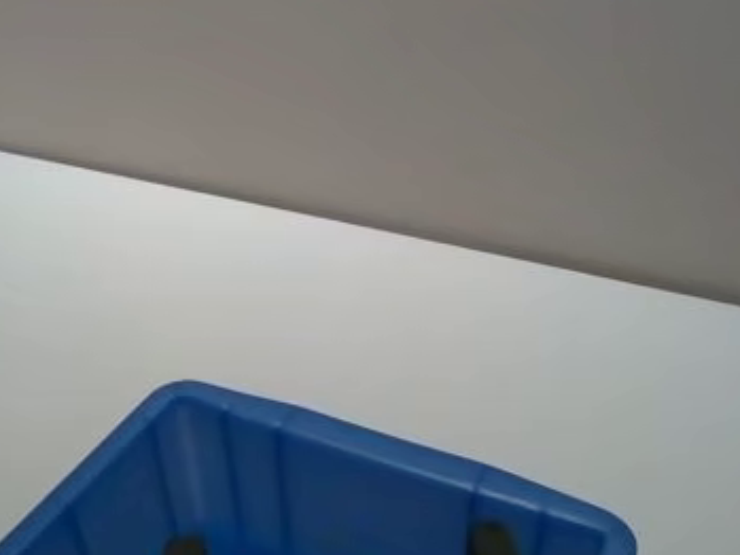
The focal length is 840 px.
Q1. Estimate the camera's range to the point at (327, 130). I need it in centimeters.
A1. 54.2 cm or so.

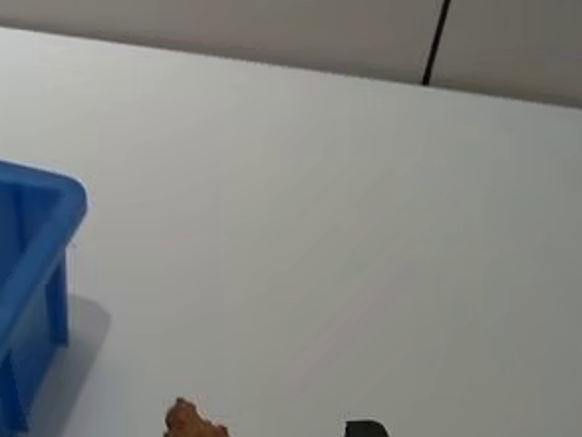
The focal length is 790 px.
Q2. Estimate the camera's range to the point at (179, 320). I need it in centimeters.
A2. 34.4 cm or so.

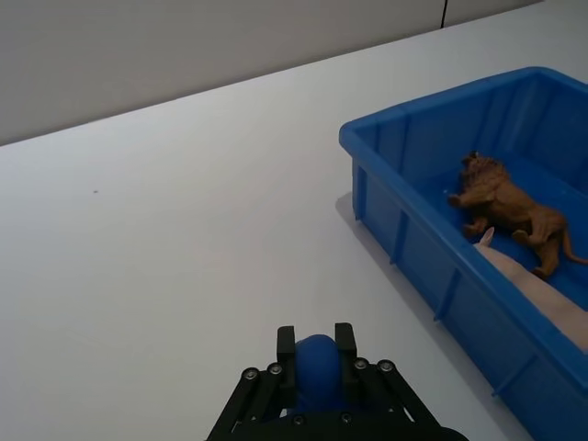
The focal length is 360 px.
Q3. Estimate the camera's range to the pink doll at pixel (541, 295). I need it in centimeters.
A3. 18.0 cm or so.

